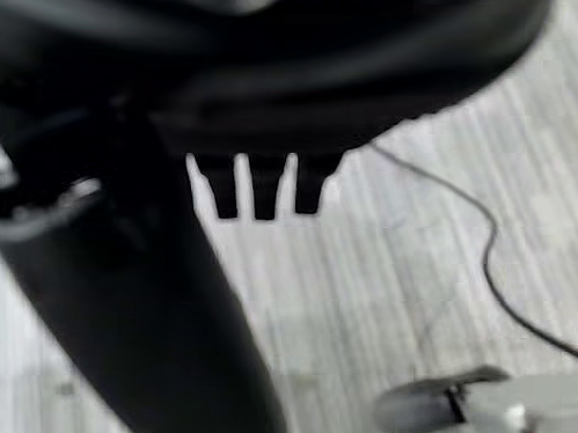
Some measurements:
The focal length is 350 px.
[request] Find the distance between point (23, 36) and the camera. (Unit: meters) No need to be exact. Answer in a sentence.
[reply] Looking through the camera, point (23, 36) is about 0.05m away.
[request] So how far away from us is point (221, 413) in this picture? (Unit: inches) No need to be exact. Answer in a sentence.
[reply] Along the camera's viewing axis, point (221, 413) is 3in out.
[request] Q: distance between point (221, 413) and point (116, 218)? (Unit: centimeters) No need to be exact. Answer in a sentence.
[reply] The 3D distance between point (221, 413) and point (116, 218) comes to 5cm.
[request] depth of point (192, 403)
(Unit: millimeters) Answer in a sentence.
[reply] In camera coordinates, point (192, 403) has a depth of 73mm.
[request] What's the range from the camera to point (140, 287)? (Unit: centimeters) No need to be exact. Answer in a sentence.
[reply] Point (140, 287) appears at a camera distance of 6cm.
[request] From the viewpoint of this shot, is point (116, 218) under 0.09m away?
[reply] yes
